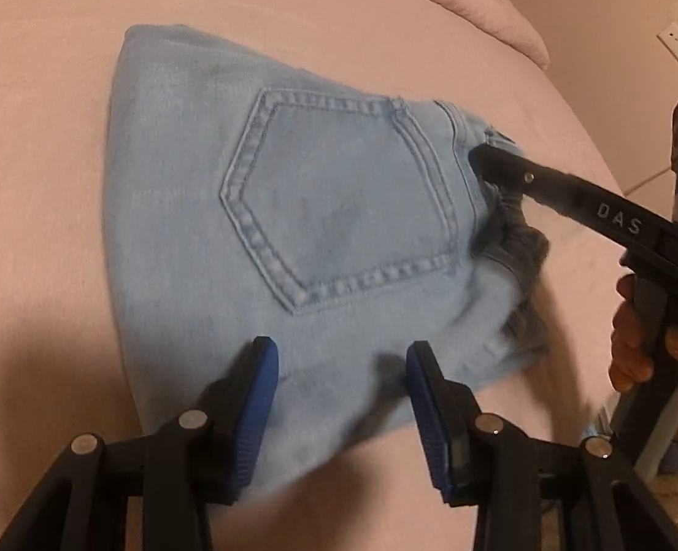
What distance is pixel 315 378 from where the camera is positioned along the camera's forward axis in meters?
0.129

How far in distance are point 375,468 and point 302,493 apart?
0.031 metres

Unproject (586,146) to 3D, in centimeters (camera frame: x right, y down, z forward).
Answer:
(46.8, -23.8, 56.9)

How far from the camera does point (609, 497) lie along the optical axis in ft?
0.157

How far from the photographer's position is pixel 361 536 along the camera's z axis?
4.41 inches

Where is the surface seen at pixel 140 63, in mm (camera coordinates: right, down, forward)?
(-82, -85, 120)

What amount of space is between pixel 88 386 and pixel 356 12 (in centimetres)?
38.3

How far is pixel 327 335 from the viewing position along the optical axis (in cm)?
13.7

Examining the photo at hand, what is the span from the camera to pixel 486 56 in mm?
476

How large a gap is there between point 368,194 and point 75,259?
11.9 cm

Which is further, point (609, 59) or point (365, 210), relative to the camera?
point (609, 59)

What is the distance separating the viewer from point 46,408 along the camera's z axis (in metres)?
0.081

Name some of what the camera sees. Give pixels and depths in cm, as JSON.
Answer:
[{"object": "pants", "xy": [285, 224], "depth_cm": 13.8}]

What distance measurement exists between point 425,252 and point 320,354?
0.070 m

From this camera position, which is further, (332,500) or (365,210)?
(365,210)

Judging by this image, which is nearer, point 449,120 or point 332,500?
point 332,500

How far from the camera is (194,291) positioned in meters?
0.116

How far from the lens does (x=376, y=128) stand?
0.555 feet
